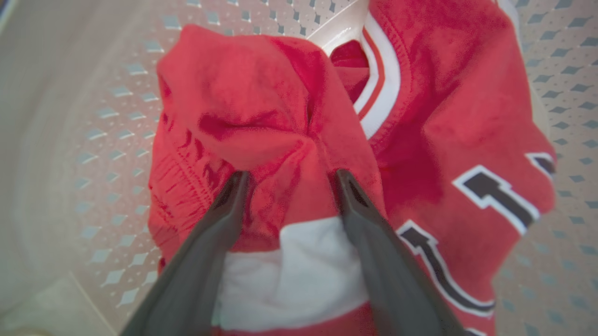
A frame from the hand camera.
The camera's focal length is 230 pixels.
[request] Determine the distance from the spot at (535,279) to the spot at (549,59). Report lengths in centimeters. Round it. Digits only.
[reply] 12
[request] For this image, is the spot at (523,296) less than 30 centimeters away from the camera? (Y/N)
[reply] Y
[request] Please tell me the depth of the spot at (547,39) as seen from the camera. Report lengths in centimeters. Round it. Digits only.
[reply] 11
[request] Estimate the camera's range to the spot at (535,279). Report lengths in centimeters. Round it. Digits only.
[reply] 12
[request] Say the depth of the spot at (537,67). Report lengths in centimeters. Round it. Digits only.
[reply] 13
[request] If you stretched a string from the spot at (547,39) straight to the spot at (537,67), how long would it be? Report lengths in centimeters. Round it. Digits only.
[reply] 2
